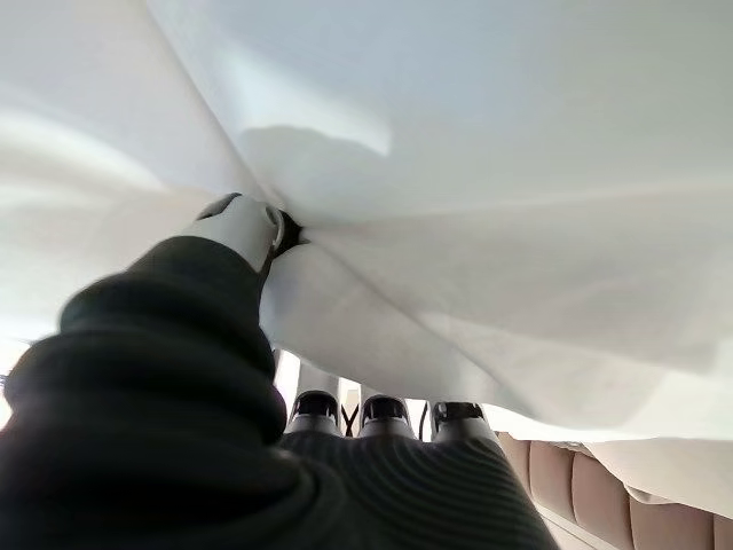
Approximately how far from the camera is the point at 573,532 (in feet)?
2.88
